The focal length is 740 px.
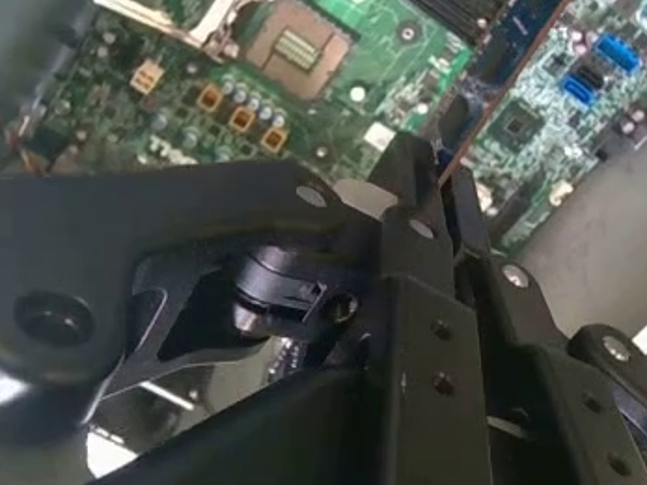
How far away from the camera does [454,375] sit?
84 mm

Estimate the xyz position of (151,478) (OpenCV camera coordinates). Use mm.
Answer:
(-15, 20, 67)

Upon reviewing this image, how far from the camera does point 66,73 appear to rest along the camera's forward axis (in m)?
0.371

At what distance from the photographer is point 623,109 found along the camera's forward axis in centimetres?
35.2

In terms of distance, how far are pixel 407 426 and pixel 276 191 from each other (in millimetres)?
49

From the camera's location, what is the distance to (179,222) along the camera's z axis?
9.4 cm

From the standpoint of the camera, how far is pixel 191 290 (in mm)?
99

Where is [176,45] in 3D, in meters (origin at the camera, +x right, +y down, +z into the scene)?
(-0.070, -0.095, 0.358)

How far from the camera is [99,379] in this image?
72 millimetres

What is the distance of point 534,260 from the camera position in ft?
1.250

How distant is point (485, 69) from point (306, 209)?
0.060 metres

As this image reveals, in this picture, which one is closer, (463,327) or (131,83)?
(463,327)

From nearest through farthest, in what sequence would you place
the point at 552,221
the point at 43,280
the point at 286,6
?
the point at 43,280, the point at 286,6, the point at 552,221

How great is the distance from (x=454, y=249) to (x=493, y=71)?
1.61 inches

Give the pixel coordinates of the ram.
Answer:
(537,10)

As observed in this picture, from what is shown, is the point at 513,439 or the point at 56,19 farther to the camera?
the point at 56,19

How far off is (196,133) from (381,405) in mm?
320

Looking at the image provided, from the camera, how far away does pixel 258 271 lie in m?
0.106

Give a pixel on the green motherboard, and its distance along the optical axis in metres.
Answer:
(178, 69), 0.364 metres
